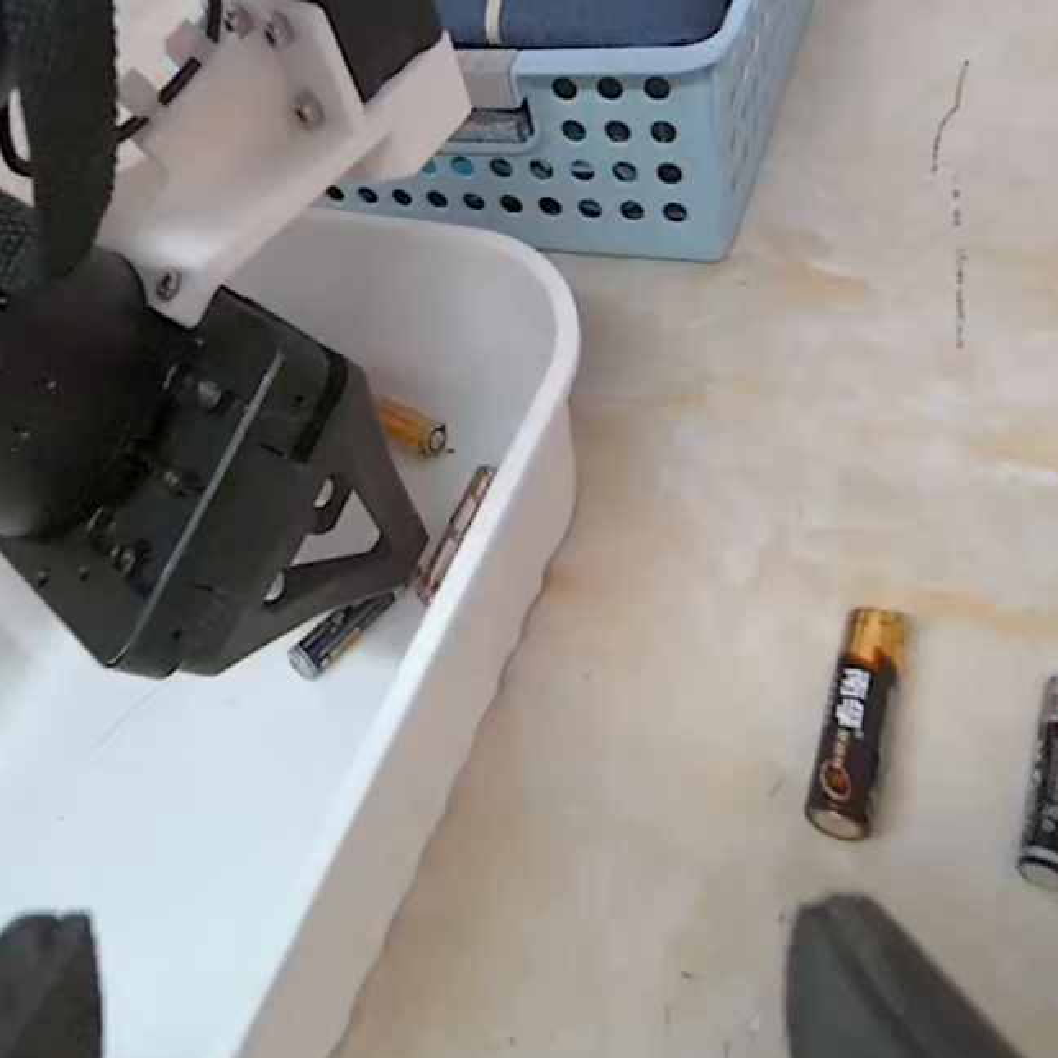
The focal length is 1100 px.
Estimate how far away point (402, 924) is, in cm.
25.5
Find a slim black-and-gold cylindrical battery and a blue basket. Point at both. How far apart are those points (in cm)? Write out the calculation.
Slim black-and-gold cylindrical battery: pixel (839, 807), depth ≈ 23.8 cm
Blue basket: pixel (620, 171), depth ≈ 36.5 cm
Offset in the image plane ≈ 15.1 cm
Depth offset = 36.5 − 23.8 = 12.7 cm
Straight-line distance = √(offset in the image plane² + depth offset²) = √(15.1² + 12.7²) = 19.7 cm
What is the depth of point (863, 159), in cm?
40.0
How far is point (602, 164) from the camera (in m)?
0.365
